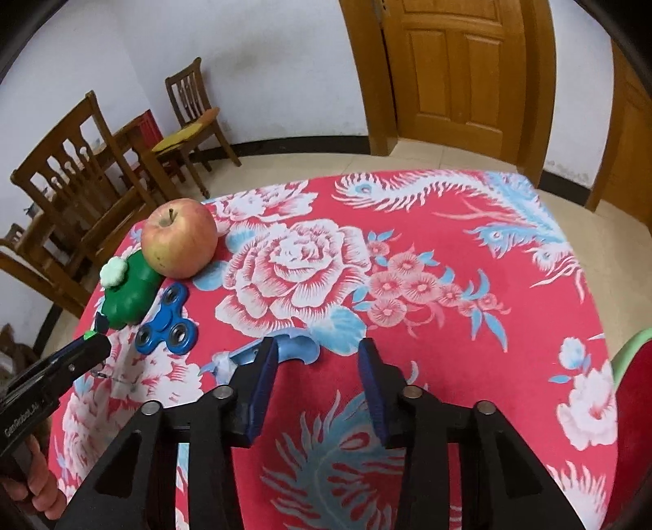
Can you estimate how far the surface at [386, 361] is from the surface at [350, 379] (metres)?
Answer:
0.022
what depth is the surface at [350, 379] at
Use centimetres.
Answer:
12.8
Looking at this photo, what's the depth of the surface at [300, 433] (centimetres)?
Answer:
11.5
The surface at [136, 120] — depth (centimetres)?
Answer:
74.6
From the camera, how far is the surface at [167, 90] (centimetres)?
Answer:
118.6
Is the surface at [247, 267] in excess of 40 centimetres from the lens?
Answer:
no
